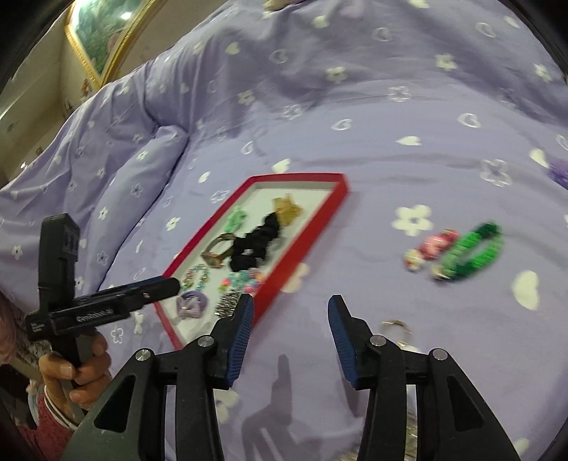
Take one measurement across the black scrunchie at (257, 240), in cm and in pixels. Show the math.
Physical span: about 7.8 cm
Opposite edges: (229, 265), (279, 228)
Apparent span = sqrt((279 - 229)^2 + (265 - 228)^2) = 62 px
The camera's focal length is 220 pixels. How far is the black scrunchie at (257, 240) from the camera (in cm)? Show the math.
Depth = focal length * physical span / apparent span = 220 * 7.8 / 62 = 27.7 cm
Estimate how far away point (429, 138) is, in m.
0.254
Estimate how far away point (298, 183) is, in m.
0.336
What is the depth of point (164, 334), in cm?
24.7
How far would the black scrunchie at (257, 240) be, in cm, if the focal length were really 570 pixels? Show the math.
Depth = focal length * physical span / apparent span = 570 * 7.8 / 62 = 71.7 cm
